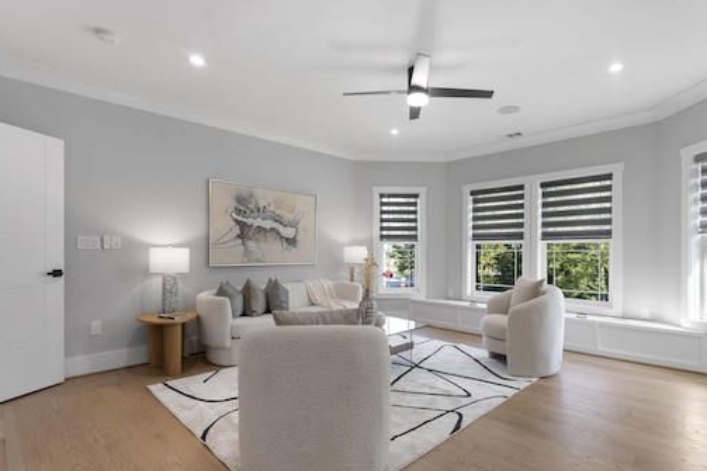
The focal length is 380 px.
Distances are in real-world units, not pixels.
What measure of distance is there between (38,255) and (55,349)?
870mm

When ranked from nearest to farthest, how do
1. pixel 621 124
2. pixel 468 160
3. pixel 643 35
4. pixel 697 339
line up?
1. pixel 643 35
2. pixel 697 339
3. pixel 621 124
4. pixel 468 160

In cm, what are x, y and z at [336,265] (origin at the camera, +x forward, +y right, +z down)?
(622, -25, 50)

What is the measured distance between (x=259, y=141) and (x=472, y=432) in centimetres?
447

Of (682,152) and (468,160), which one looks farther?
(468,160)

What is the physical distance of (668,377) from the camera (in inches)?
133

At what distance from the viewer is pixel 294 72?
368 centimetres

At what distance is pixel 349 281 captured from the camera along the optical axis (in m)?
5.84

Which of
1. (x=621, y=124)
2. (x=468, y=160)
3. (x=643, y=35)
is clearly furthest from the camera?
(x=468, y=160)

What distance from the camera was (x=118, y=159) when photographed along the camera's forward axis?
14.1ft

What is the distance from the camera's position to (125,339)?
420 centimetres

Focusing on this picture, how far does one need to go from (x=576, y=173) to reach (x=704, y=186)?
1399 mm

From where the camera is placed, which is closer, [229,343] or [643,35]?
[643,35]

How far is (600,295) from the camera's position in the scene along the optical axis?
4.61m

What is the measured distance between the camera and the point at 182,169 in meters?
4.70

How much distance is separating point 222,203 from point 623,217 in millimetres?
5021

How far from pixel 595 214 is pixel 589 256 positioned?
560 mm

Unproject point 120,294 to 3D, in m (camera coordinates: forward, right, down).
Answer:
(4.20, -2.44, 0.64)

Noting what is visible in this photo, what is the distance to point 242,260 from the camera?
16.7ft

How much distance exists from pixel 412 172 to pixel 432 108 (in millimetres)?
2016

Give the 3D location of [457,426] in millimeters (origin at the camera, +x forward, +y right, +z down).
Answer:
(2522, 738, 1353)

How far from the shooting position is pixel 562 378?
3440mm
